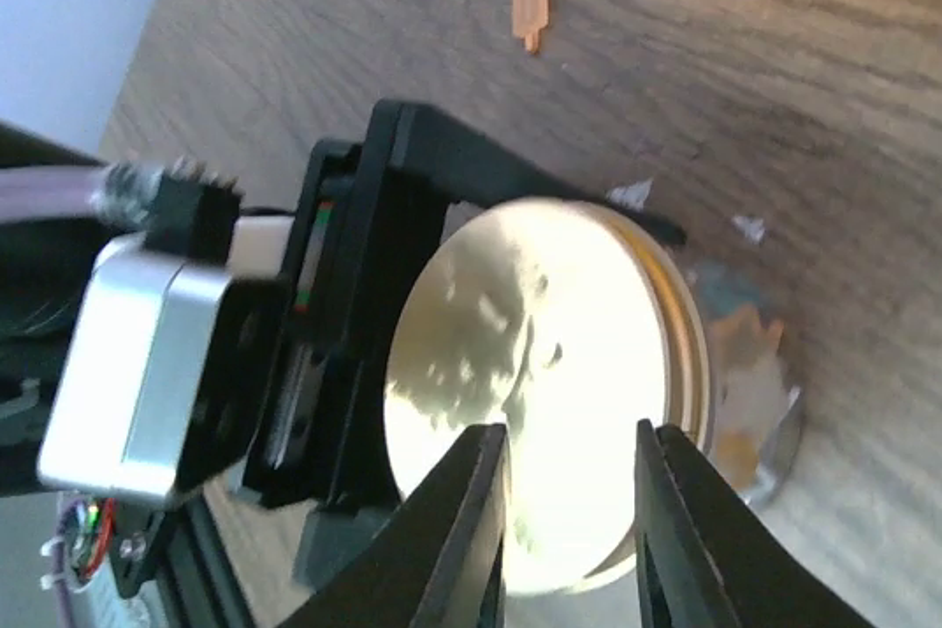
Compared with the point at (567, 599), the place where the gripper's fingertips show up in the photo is higher.
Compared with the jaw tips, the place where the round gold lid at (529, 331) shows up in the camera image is higher.
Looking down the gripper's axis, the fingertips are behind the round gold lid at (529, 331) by 2 in.
